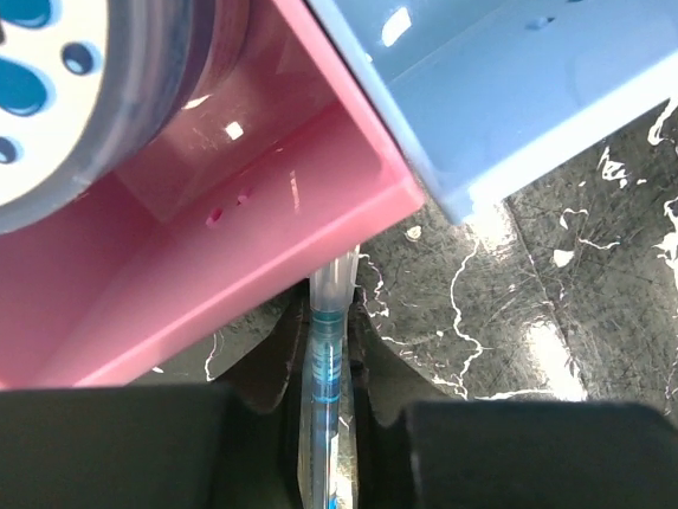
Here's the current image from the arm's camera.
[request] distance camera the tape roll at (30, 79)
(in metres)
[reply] 0.050m
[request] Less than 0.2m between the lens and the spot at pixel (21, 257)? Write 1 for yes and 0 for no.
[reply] 1
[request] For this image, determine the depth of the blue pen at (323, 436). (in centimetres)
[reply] 14.4cm
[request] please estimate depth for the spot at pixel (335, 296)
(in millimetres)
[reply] 135mm
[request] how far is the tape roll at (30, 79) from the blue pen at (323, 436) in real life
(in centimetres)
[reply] 12.4cm
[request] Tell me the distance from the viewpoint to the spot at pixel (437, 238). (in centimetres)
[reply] 14.2cm
